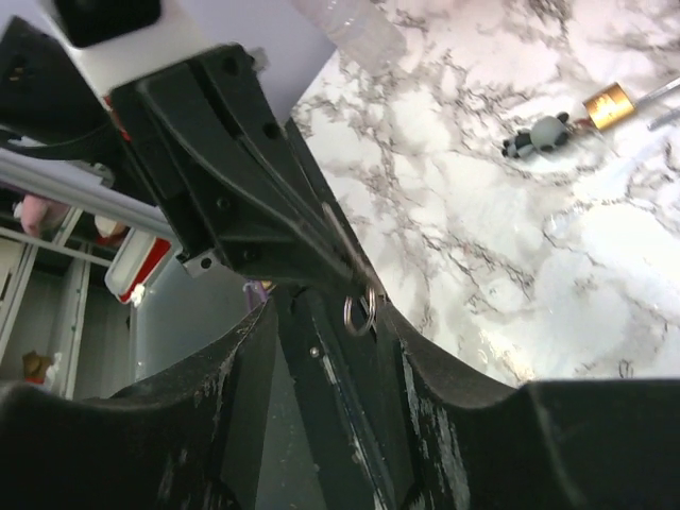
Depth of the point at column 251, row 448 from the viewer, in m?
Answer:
Somewhere near 0.103 m.
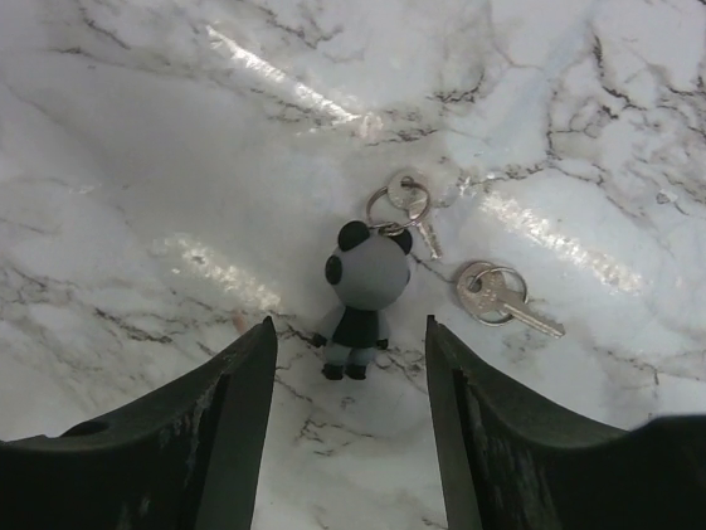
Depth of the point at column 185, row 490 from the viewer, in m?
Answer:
Somewhere near 0.078 m.
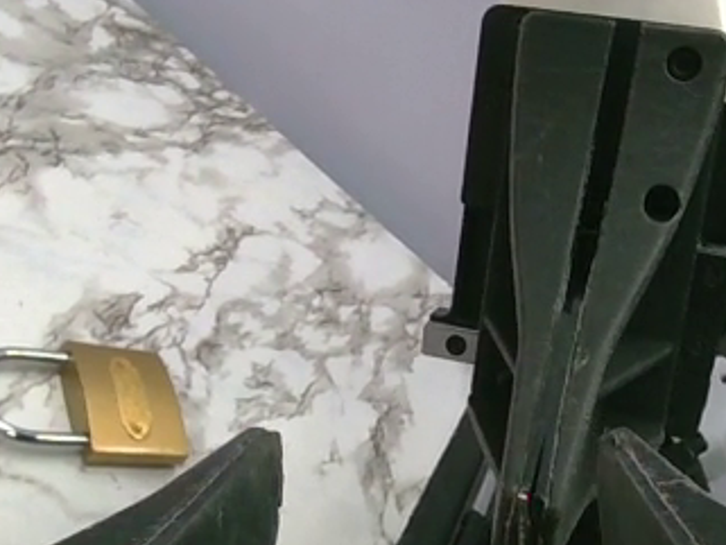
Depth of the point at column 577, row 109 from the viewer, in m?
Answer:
Somewhere near 0.199 m.
